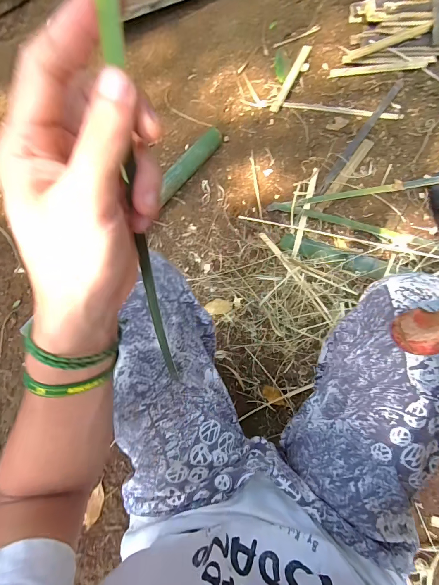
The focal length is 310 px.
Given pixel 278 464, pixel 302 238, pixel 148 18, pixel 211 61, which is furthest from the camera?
pixel 148 18

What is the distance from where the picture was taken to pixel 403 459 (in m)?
0.344

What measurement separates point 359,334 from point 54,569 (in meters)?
0.353

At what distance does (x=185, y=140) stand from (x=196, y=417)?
2.799ft

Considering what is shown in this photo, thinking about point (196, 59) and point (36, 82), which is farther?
point (196, 59)

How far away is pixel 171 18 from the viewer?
1.114 m

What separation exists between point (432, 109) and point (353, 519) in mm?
1035

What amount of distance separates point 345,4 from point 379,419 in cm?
118.8

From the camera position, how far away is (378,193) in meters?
0.851

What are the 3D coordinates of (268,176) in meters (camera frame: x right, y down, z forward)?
(0.143, -0.340, 0.894)

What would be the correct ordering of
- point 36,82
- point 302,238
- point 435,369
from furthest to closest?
point 302,238 → point 435,369 → point 36,82

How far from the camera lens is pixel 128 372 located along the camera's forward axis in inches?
13.86

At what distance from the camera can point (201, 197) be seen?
884 mm

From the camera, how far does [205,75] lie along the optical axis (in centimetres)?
100.2

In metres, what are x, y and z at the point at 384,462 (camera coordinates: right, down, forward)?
(0.188, 0.194, 0.348)

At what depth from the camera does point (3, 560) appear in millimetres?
204

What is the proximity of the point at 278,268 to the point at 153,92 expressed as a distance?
0.745m

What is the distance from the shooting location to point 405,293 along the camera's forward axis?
33.5 centimetres

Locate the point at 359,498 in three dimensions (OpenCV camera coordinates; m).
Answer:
(0.168, 0.248, 0.367)

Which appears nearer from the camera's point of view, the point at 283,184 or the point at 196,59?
the point at 283,184

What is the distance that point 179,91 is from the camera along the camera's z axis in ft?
3.284

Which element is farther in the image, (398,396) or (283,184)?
(283,184)

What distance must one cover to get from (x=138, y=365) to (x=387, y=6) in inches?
46.54
